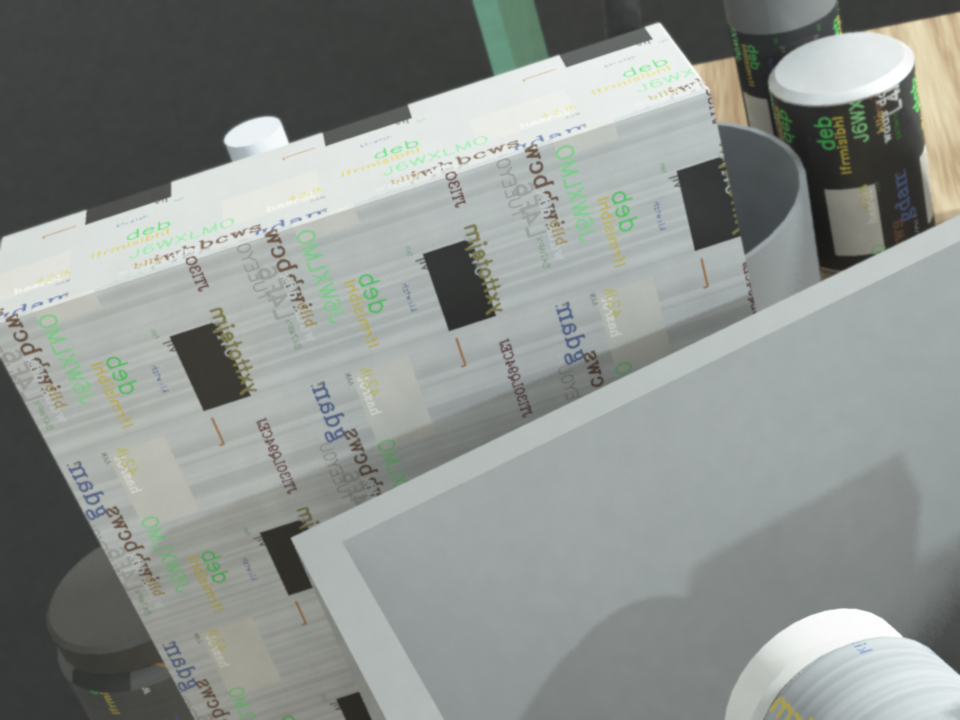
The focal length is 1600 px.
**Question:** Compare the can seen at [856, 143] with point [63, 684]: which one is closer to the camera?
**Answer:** the can seen at [856, 143]

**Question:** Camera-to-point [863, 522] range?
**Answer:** 51.0 centimetres

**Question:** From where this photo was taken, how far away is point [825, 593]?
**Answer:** 51.8 centimetres

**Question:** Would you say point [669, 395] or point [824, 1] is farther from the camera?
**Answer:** point [824, 1]

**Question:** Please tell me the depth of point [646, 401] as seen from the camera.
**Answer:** 45.5 centimetres

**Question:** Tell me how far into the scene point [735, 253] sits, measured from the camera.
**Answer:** 48.7 centimetres

